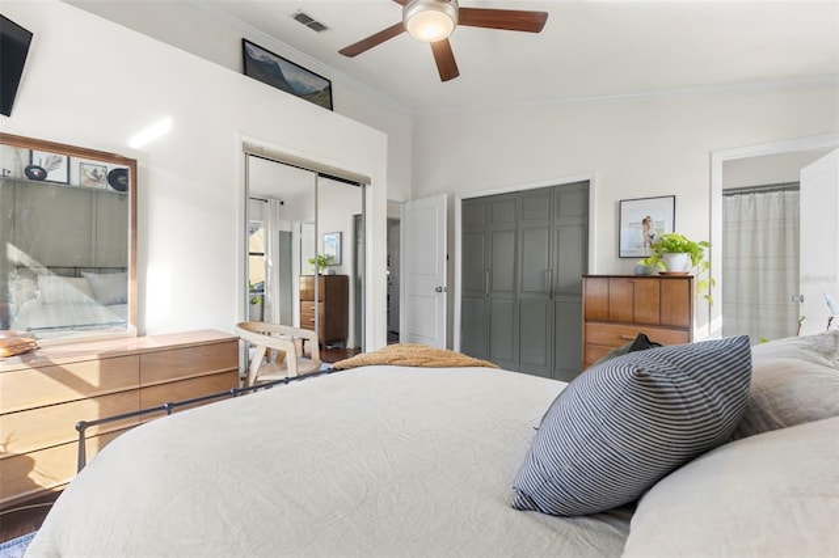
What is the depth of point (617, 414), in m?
0.639
